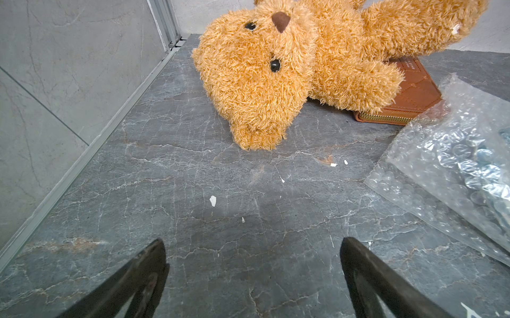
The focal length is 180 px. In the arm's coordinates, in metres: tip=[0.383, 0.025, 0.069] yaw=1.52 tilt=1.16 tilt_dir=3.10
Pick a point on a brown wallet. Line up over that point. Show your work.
Brown wallet: pixel (413, 96)
Where the gripper would land: (255, 272)
Offset right in the picture ≈ 0.191 m
Offset up in the picture ≈ 0.164 m
Picture right, in the arm's axes = (cos(yaw), sin(yaw)) = (cos(1.52), sin(1.52)) = (0.051, 0.999)
Picture up, in the arm's axes = (-sin(yaw), cos(yaw)) = (-0.999, 0.051)
Move = offset right × picture right + offset up × picture up = 0.191 × (0.051, 0.999) + 0.164 × (-0.999, 0.051) = (-0.154, 0.199) m
Target = tip + move = (0.383, 0.025) + (-0.154, 0.199) = (0.229, 0.224) m
Length of the move = √((-0.154)² + 0.199²) = 0.252 m
Lined up already (within 0.02 m)? 0.252 ≥ 0.02, so no
